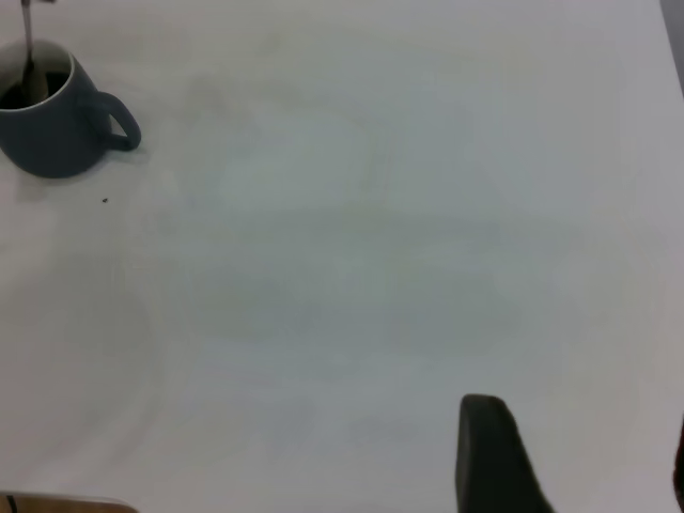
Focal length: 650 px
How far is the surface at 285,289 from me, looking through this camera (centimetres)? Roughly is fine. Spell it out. fifty-two centimetres
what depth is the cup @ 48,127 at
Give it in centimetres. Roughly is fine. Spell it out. fifty-one centimetres
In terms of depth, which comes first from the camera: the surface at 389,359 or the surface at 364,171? the surface at 389,359
